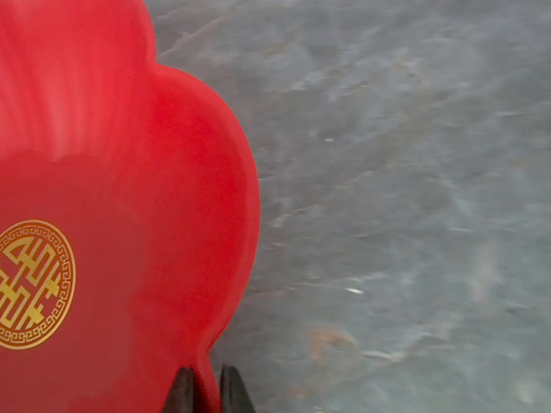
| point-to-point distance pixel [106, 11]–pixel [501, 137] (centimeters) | 19.8 |
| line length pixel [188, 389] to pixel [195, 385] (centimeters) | 0.7 |
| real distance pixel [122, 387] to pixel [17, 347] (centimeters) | 6.0 |
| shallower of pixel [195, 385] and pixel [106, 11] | pixel [195, 385] |
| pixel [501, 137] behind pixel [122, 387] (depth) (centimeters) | 5.9 |
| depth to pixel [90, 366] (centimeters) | 12.9 |
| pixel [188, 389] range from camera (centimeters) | 7.8 |
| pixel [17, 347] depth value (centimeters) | 12.9 |
